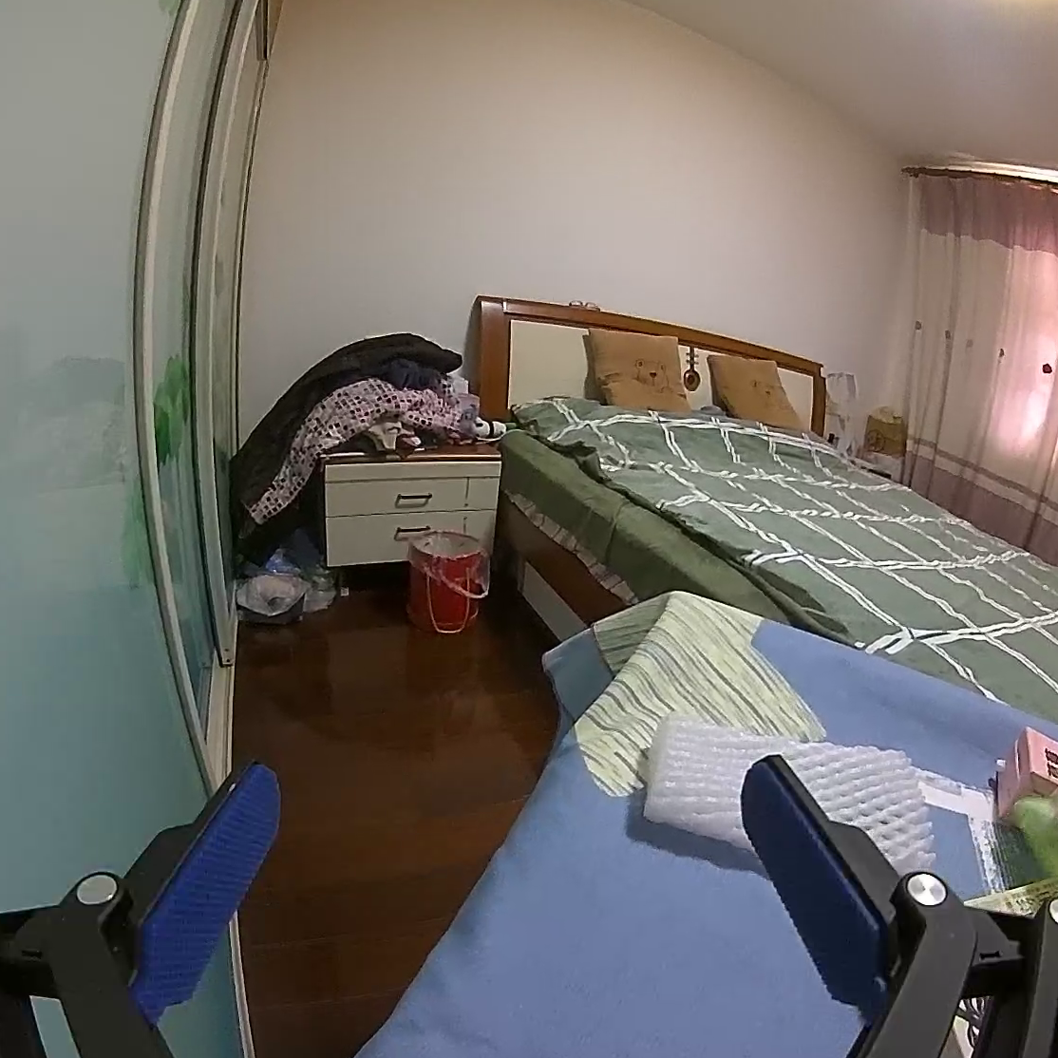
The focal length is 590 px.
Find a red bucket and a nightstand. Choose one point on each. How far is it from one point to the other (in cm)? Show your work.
Red bucket: pixel (447, 562), depth ~ 177.6 cm
Nightstand: pixel (378, 502), depth ~ 179.3 cm
Difference across the image ~ 29.5 cm
Depth difference = 179.3 - 177.6 = 1.7 cm
Straight-line distance = sqrt(difference across the image**2 + depth difference**2) = sqrt(29.5**2 + 1.7**2) = 29.5 cm
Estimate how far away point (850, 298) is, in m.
2.474
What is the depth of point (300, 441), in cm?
170.7
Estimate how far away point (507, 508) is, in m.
1.940
